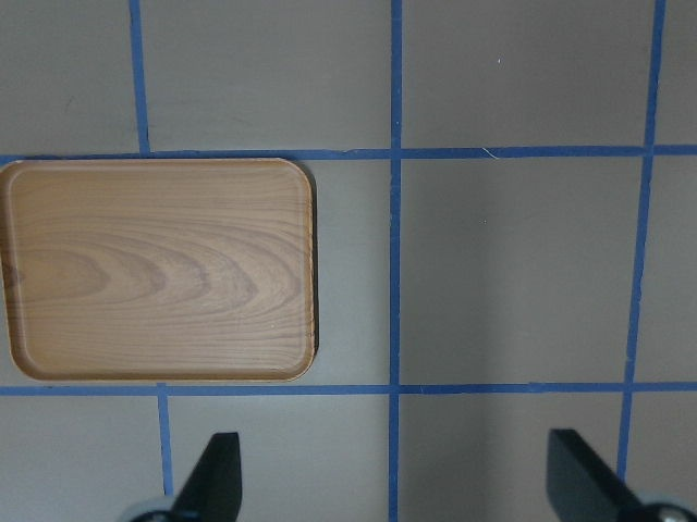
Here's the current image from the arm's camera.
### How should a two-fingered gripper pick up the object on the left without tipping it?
Grip it firmly by its raised rim and lift slowly, keeping it as level as possible.

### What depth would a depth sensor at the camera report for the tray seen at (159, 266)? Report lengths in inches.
19.9 inches

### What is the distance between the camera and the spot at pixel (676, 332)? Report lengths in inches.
20.2 inches

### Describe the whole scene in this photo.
A wood-grained tray with rounded corners lies on the left side of a grey surface. Blue lines divide the surface into a grid. Two dark gripper fingers reach in from the bottom edge, and nothing is held between them.

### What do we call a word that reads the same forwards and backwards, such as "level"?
It is called a palindrome.

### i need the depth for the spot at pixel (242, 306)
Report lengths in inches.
20.1 inches

